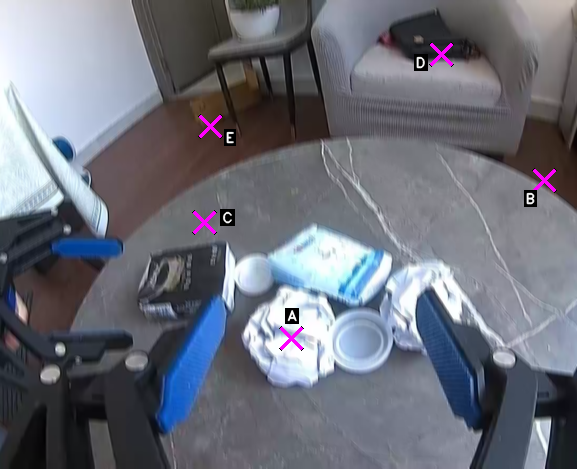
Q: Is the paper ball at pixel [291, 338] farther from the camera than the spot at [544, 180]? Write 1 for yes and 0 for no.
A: 0
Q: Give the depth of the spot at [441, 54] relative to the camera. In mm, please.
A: 877 mm
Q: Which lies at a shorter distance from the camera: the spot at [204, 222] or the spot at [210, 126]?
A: the spot at [204, 222]
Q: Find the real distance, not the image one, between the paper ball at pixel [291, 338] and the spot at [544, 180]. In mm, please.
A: 1213 mm
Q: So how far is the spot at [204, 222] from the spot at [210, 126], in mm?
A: 1510 mm
